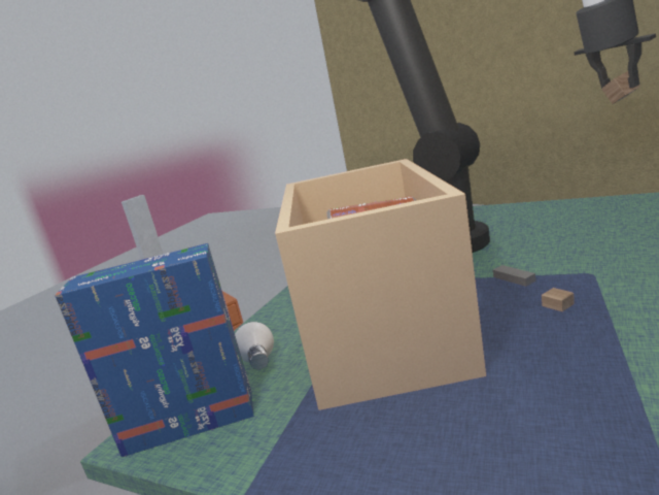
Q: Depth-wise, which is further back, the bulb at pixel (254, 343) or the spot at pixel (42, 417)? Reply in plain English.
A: Looking at the bulb at pixel (254, 343) and the spot at pixel (42, 417), the one further back is the spot at pixel (42, 417).
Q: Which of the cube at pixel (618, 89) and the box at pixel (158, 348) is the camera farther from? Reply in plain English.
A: As for the cube at pixel (618, 89) and the box at pixel (158, 348), the farther away is the cube.
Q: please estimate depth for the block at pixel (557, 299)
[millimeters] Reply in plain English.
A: The distance from the camera to the block at pixel (557, 299) is 654 millimeters.
